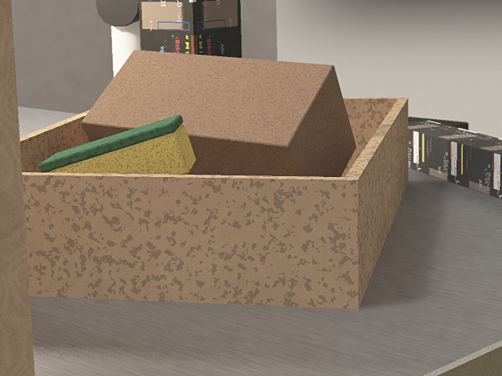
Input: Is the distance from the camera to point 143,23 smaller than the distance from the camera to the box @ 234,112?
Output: no
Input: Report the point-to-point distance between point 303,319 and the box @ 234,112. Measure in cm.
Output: about 23.0 cm
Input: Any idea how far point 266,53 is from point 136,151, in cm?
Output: about 560.2 cm
